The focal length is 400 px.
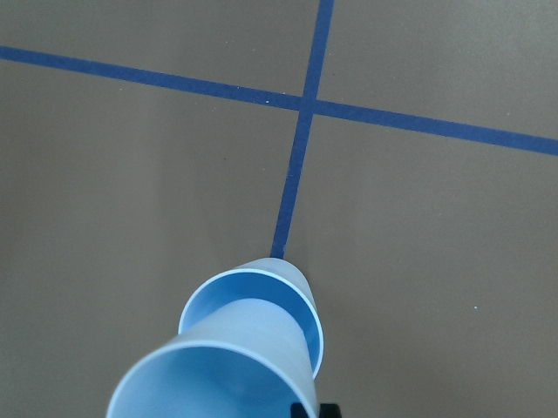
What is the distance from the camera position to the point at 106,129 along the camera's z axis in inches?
12.02

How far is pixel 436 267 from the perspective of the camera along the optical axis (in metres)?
0.275

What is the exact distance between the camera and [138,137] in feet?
0.991

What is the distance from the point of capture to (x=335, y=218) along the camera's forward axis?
0.929ft

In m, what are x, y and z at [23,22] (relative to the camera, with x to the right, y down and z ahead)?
(-0.200, -0.145, 0.312)

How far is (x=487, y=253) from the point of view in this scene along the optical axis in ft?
0.884

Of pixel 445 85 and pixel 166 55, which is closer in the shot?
pixel 445 85

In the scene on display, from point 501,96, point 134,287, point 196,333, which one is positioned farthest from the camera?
point 134,287

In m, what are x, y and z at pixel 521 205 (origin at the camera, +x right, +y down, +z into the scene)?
(0.160, -0.002, 0.265)

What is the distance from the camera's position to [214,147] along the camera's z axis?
0.963 ft

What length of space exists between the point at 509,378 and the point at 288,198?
0.636ft

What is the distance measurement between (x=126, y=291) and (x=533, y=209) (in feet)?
0.967

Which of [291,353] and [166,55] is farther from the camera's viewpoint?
[166,55]

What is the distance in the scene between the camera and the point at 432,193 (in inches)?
10.74

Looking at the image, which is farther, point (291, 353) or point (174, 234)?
point (174, 234)

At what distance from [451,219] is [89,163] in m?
0.268

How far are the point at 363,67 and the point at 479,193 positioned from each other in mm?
116

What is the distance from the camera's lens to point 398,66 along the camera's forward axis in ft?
0.893

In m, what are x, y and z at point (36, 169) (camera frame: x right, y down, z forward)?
(-0.191, -0.030, 0.316)

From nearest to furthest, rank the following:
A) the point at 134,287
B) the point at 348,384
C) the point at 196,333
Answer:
the point at 196,333, the point at 348,384, the point at 134,287

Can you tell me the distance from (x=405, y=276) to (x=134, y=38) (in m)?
0.262

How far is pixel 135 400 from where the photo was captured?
15.7 cm

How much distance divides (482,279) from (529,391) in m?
0.082
